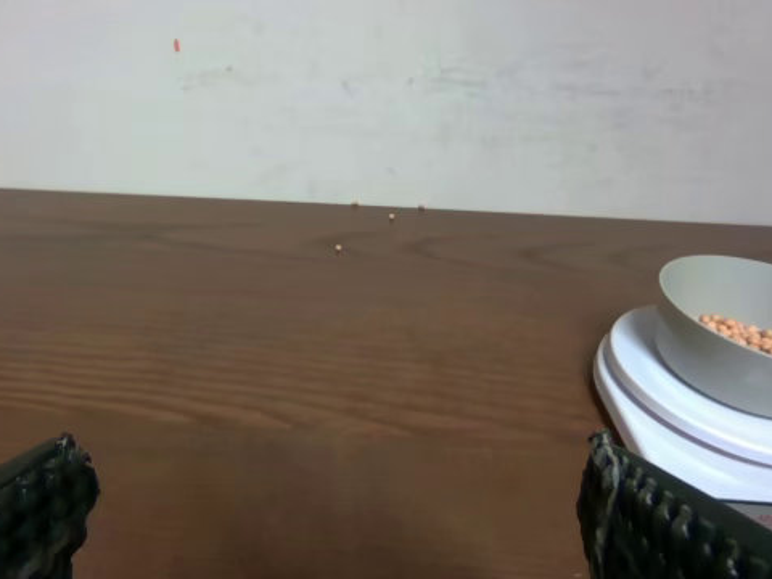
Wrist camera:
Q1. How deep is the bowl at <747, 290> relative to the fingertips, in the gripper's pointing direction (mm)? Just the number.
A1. 236

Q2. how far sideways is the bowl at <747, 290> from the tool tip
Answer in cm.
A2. right 27

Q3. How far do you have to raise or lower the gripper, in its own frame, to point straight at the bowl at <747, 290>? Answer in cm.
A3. down 8

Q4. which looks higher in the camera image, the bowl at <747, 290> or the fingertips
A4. the bowl at <747, 290>

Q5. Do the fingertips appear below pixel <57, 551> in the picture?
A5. no

